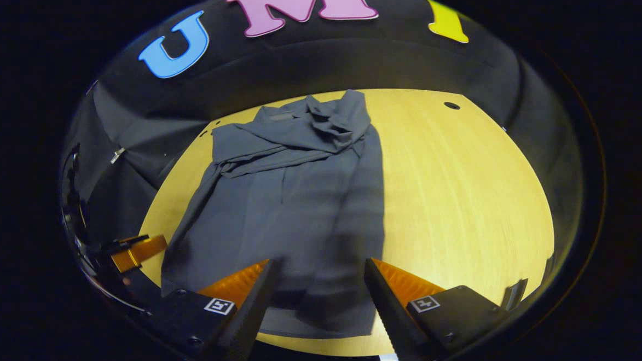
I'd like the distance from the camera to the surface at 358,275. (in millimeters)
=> Depth: 175 mm.
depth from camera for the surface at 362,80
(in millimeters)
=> Roughly 497 mm from the viewpoint.
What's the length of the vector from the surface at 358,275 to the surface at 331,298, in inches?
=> Roughly 1.8 in in a straight line.
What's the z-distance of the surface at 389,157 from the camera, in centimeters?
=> 31.1 cm or so.
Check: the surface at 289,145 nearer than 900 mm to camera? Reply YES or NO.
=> YES.
